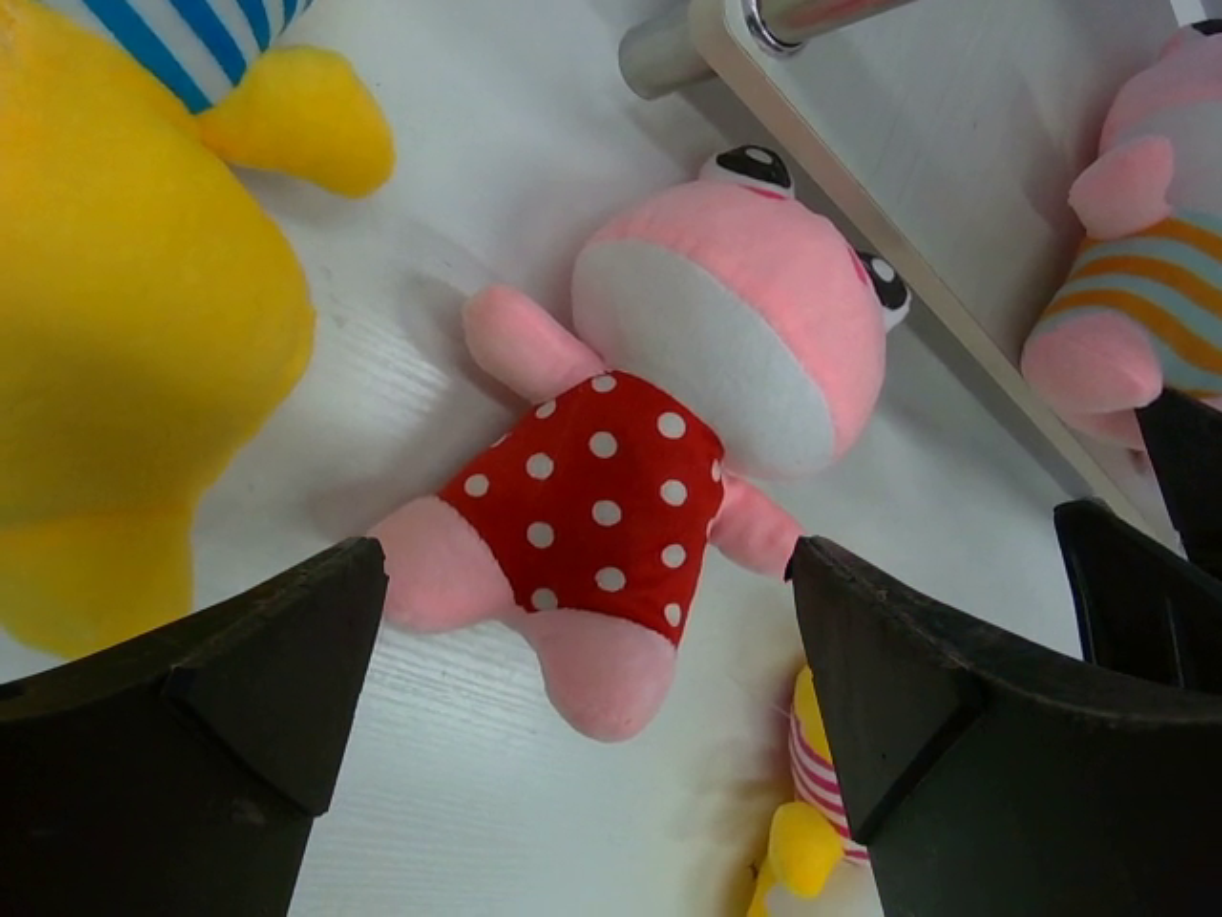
the red dotted shirt at pixel <592, 505> grasp width:
2.9 in
farther one between the blue-striped shirt at pixel <197, 46> and the red dotted shirt at pixel <592, 505>:
The red dotted shirt
the red dotted shirt at pixel <592, 505> distance from the blue-striped shirt at pixel <197, 46>:
5.3 in
